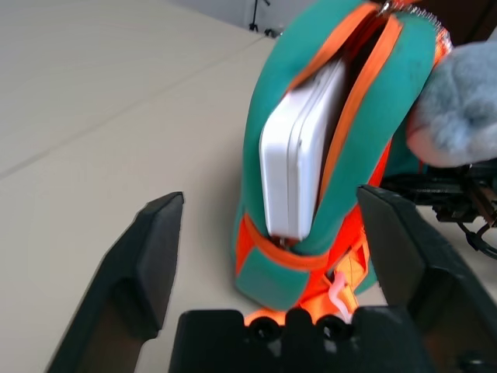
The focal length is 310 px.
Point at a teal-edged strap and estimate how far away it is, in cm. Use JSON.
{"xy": [390, 96], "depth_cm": 17.8}
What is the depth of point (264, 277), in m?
0.25
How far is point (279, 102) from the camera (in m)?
0.20
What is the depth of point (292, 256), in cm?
23.1
